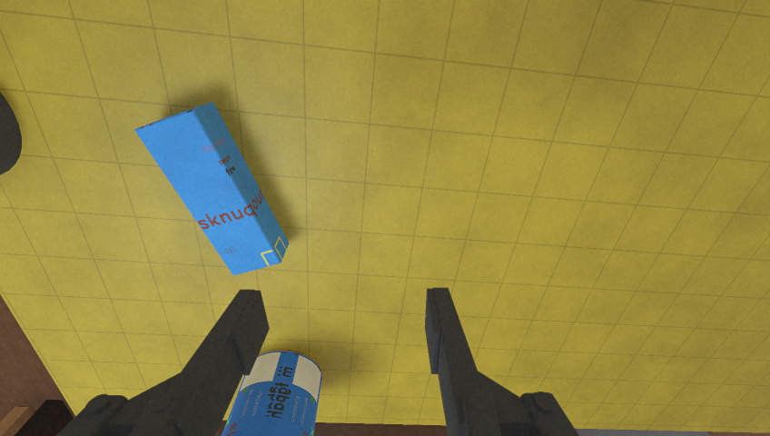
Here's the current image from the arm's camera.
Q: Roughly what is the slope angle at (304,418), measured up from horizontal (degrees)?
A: 90°
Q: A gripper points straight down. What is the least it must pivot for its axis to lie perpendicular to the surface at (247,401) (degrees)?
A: 90°
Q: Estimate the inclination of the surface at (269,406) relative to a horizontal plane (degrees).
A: 90°
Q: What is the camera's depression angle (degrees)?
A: 61°
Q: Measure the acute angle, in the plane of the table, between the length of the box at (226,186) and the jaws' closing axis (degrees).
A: 74°
